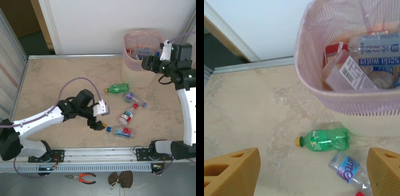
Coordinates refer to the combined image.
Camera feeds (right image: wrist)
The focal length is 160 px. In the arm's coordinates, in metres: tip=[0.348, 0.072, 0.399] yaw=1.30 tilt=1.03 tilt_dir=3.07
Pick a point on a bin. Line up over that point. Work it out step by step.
Bin: at (366, 98)
Spot straight below the gripper: (360, 182)
Offset right in the image ≈ 0.038 m
Offset up in the image ≈ 0.082 m
Image right, in the arm's axes = (cos(yaw), sin(yaw)) = (cos(1.30), sin(1.30)) = (0.267, 0.964)
Image up, in the arm's axes = (-sin(yaw), cos(yaw)) = (-0.964, 0.267)
Move = offset right × image right + offset up × image up = 0.038 × (0.267, 0.964) + 0.082 × (-0.964, 0.267) = (-0.069, 0.059) m
New position = tip + move = (0.348, 0.072) + (-0.069, 0.059) = (0.279, 0.131) m
Distance to move = √((-0.069)² + 0.059²) = 0.091 m
Lined up to begin with (within 0.02 m)? 0.091 ≥ 0.02, so no
